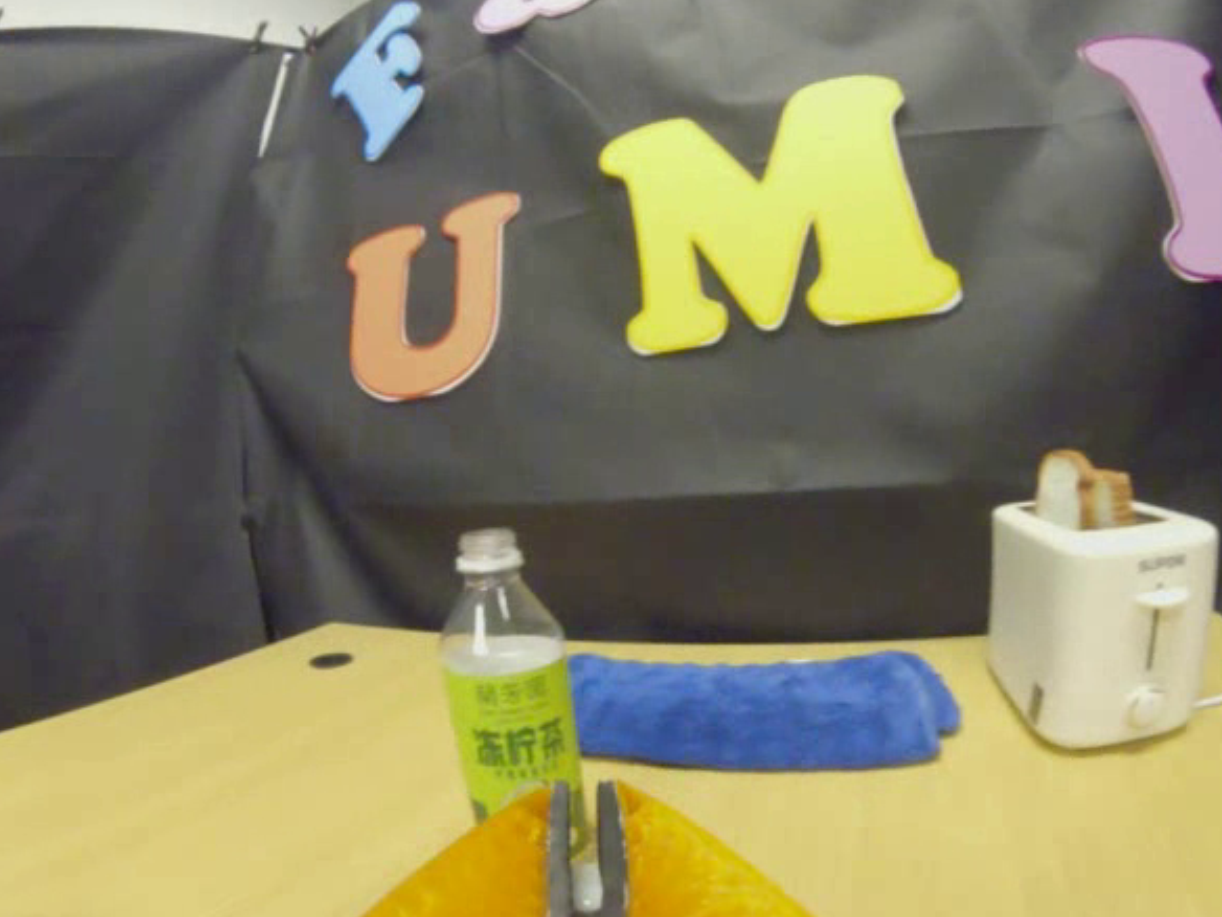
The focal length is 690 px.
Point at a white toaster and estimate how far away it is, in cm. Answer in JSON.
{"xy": [1099, 587], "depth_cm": 30.6}
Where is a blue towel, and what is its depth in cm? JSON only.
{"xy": [848, 712], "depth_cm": 46.0}
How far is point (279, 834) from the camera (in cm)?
38.1
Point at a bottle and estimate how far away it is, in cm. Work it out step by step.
Pixel: (505, 639)
Edge pixels: (449, 695), (567, 680)
Span in the image = sqrt((567 - 449)^2 + (695 - 680)^2) = 119 px
Actual span: about 5.4 cm
Distance = focal length * actual span / span in the image = 690 * 5.4 / 119 = 31.3 cm
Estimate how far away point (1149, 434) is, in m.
0.426
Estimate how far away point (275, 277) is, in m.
1.005
